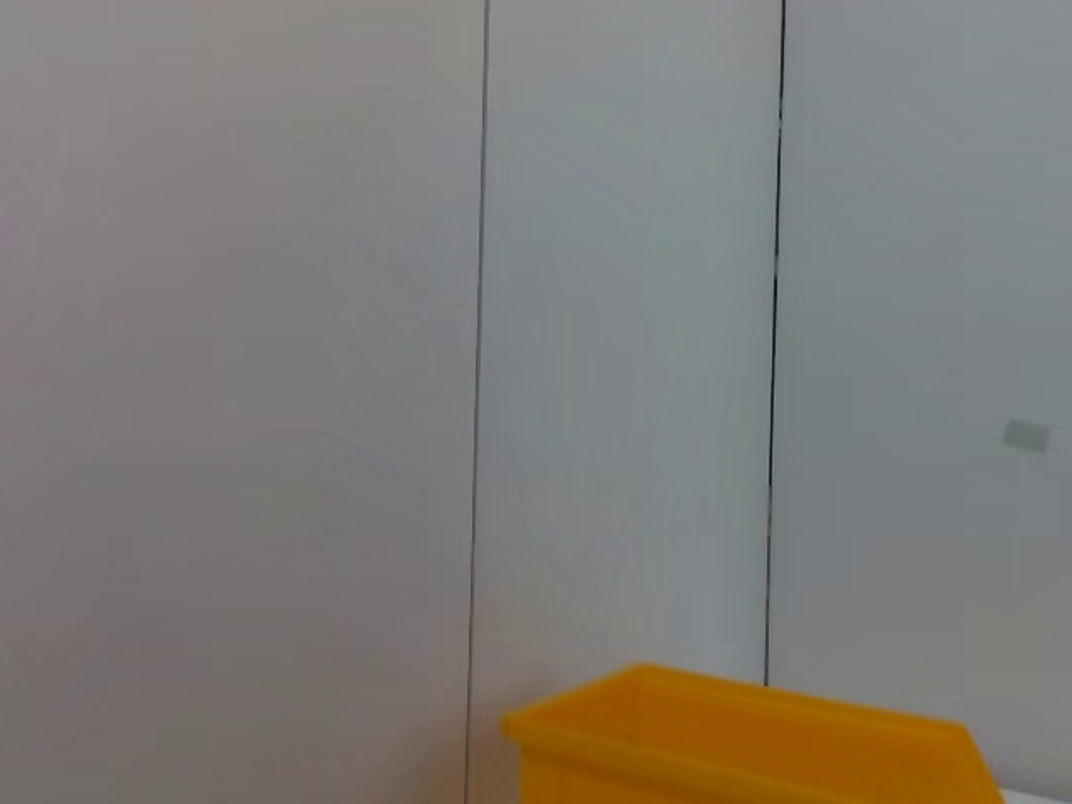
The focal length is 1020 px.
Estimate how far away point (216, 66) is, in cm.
42.1
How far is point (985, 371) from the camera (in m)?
0.788
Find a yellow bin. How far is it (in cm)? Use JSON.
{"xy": [737, 737], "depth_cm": 54.7}
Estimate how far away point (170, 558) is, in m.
0.412
